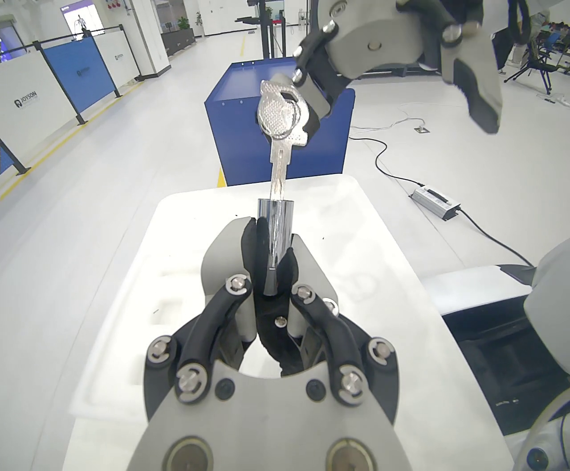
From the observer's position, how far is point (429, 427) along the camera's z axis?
0.253 meters

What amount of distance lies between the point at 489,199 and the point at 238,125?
1.815m

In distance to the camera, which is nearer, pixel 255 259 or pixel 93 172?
pixel 255 259

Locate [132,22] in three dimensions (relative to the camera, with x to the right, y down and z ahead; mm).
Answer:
(-2980, -4577, 4028)

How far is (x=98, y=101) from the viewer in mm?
3789

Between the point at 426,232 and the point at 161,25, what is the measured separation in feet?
24.292

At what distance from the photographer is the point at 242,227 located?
11.1 centimetres

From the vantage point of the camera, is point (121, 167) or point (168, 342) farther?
point (121, 167)

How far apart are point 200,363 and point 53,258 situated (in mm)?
1951

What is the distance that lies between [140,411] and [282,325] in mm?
299

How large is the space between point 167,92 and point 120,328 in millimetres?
5005

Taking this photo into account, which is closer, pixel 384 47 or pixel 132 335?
pixel 384 47

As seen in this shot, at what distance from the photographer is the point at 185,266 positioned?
42.9 cm

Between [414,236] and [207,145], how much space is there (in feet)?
6.838

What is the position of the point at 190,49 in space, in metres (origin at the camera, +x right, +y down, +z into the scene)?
(-2.405, -5.495, 5.861)

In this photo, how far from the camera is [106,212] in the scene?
5.346ft

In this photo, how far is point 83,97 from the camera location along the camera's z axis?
3.341 meters

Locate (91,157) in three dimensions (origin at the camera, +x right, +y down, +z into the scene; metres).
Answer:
(-2.100, -0.949, 2.351)

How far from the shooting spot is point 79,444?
0.859 feet

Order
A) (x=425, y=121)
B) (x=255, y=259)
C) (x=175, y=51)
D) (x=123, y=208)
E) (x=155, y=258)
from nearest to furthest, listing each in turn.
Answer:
(x=255, y=259), (x=155, y=258), (x=123, y=208), (x=425, y=121), (x=175, y=51)

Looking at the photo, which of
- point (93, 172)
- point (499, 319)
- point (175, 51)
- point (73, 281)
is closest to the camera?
point (499, 319)

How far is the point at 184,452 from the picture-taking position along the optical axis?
47 mm

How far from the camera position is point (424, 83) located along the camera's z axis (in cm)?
318.6
